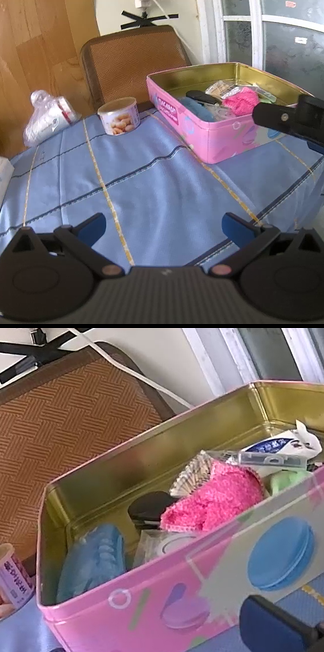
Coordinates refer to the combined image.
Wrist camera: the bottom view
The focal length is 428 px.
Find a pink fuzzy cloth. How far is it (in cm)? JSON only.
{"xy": [213, 495], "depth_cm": 30.8}
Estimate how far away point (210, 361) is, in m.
0.72
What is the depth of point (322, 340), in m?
0.47
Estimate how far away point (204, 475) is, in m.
0.41
